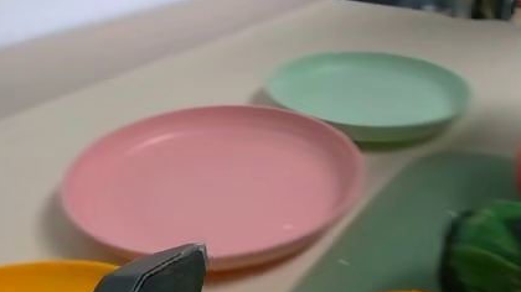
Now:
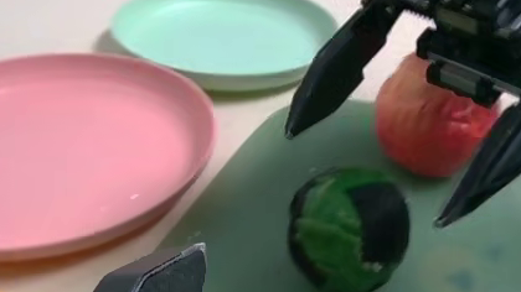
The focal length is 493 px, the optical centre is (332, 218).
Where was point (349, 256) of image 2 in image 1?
[504, 284]
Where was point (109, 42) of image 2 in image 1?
[263, 97]
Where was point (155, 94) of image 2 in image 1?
[303, 141]
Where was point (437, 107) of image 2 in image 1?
out of view
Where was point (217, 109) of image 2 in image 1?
[358, 156]
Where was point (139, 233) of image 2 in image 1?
[289, 257]
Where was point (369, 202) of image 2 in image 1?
out of view
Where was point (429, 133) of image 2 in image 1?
out of view
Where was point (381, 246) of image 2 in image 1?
out of view
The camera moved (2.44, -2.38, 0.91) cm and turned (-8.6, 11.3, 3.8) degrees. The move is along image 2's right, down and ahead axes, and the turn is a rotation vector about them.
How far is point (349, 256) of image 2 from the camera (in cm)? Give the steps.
In image 1: (504, 284)
Lens distortion: small
Without the rotation = (504, 284) rotated by (8.6, -11.3, -3.8) degrees = (401, 200)
Shift in y = 200 - 256 = -56 px
Pixels from centre = 200 - 218 = -18 px
Depth = (focal length · move down - pixels from centre · move ahead) / shift = (493 · (-2.38) - (-18) · 0.91) / (-56) = (-1173.34 - (-16.38)) / (-56) = -1156.96 / (-56) = 20.7 cm
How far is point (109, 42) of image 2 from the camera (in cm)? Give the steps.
In image 1: (263, 97)
Lens distortion: small
Without the rotation = (263, 97) rotated by (8.6, -11.3, -3.8) degrees = (142, 15)
Shift in x = 142 - 109 = 33 px
Pixels from centre = 142 - 332 = -190 px
Depth = (focal length · move right - pixels from centre · move ahead) / shift = (493 · 2.44 - (-190) · 0.91) / 33 = (1202.92 - (-172.9)) / 33 = 1375.82 / 33 = 41.7 cm
